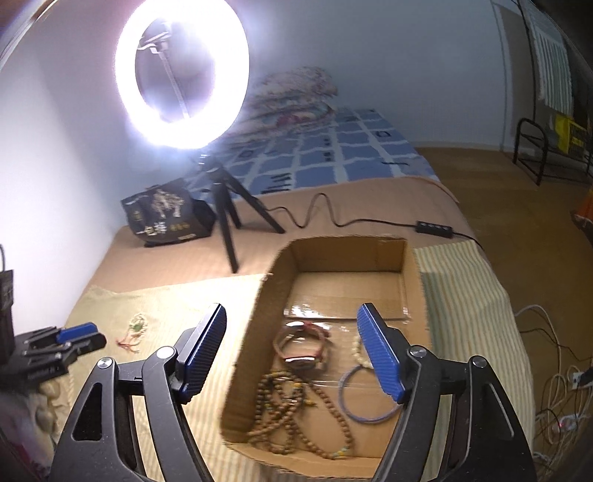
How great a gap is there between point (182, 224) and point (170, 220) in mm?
39

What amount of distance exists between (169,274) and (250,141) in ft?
2.775

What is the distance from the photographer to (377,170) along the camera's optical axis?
1.823 feet

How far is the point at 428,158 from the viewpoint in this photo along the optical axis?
1197 millimetres

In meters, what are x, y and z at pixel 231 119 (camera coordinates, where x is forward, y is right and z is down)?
(0.246, -0.075, -0.158)

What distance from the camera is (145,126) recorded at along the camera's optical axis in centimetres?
28.7

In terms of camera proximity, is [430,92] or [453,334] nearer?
[453,334]

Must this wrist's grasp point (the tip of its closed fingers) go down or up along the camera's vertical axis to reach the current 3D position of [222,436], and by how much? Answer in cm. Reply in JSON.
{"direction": "down", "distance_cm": 12.9}

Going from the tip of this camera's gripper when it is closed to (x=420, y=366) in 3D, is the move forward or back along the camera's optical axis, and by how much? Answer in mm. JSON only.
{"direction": "back", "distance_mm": 67}

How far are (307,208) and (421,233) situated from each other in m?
0.238

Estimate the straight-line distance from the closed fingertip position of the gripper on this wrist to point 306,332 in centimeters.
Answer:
15.0

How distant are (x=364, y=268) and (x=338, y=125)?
0.921m

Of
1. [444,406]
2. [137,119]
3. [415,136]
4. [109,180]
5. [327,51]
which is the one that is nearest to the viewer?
[444,406]

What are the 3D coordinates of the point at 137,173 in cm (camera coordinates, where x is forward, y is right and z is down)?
(72.9, -62.0, -29.2)

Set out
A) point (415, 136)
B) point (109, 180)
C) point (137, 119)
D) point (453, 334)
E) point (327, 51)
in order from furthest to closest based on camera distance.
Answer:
1. point (415, 136)
2. point (327, 51)
3. point (109, 180)
4. point (137, 119)
5. point (453, 334)

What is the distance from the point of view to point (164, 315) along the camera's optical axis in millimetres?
344

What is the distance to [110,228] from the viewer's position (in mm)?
609

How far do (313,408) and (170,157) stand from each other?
1.115 m

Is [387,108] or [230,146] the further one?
[387,108]

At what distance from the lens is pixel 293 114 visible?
0.940m

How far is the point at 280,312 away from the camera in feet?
0.931

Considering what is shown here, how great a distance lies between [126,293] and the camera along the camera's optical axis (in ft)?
1.347

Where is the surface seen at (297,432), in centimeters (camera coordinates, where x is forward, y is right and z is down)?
(17.3, 0.5, 18.6)

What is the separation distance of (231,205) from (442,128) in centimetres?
161.5

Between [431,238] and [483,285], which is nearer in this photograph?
[483,285]

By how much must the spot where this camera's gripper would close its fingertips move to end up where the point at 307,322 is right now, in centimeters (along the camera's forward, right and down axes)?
(12.8, 1.7, 5.2)

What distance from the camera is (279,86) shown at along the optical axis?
82.9cm
